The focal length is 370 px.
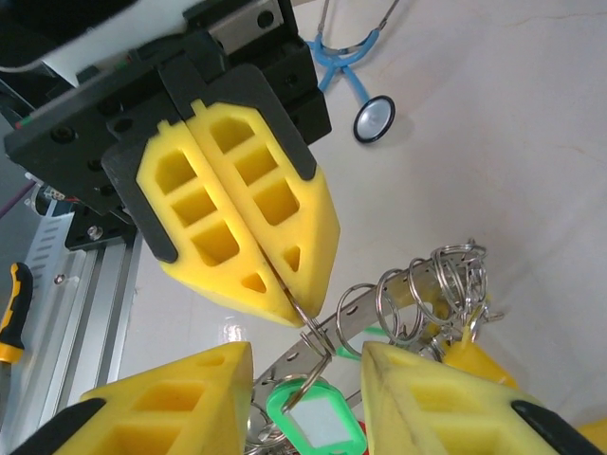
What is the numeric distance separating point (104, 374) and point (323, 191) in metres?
0.260

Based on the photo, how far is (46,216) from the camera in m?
0.390

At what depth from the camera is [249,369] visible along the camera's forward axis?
8.9 centimetres

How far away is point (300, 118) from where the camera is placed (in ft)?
0.505

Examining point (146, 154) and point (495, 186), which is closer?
point (146, 154)

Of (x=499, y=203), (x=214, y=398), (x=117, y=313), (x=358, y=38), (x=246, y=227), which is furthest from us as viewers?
(x=358, y=38)

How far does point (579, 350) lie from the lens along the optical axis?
0.213 meters

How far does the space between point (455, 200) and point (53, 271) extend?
0.359 metres

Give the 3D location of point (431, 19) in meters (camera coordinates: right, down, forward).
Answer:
(0.150, -0.242, 0.429)

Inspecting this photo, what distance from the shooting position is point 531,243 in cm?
25.4

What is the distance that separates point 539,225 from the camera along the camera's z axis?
26.0 centimetres

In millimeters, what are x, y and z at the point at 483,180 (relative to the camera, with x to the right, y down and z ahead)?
(142, -37, 291)

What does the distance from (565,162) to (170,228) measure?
0.304 m

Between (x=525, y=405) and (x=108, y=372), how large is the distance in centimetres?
29.2

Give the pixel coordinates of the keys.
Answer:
(318, 417)

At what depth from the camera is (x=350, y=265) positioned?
27.7 centimetres

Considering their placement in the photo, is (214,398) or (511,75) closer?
(214,398)

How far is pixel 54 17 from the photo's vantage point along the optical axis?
0.297 ft
